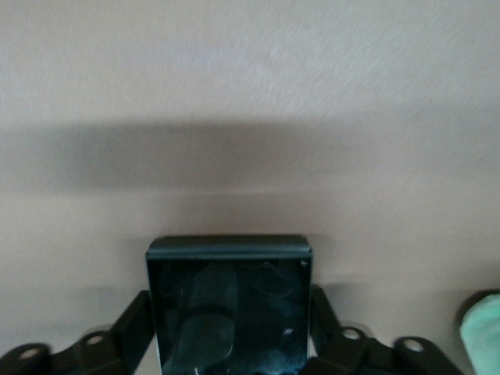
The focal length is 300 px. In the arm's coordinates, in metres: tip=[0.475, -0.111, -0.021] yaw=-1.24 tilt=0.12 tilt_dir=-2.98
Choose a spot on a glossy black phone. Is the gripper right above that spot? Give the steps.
Glossy black phone: pixel (230, 274)
Where the gripper would land: (231, 298)
Offset right in the image ≈ 0.003 m
Offset up in the image ≈ 0.033 m
Image right, in the arm's axes = (cos(yaw), sin(yaw)) = (cos(-1.24), sin(-1.24)) = (0.325, -0.946)
Image up, in the arm's axes = (-sin(yaw), cos(yaw)) = (0.946, 0.325)
Move = offset right × image right + offset up × image up = 0.003 × (0.325, -0.946) + 0.033 × (0.946, 0.325) = (0.032, 0.008) m
New position = tip + move = (0.475, -0.111) + (0.032, 0.008) = (0.507, -0.103) m
Length of the move = √(0.032² + 0.008²) = 0.033 m
Lined up (within 0.02 m)? 0.033 ≥ 0.02, so no
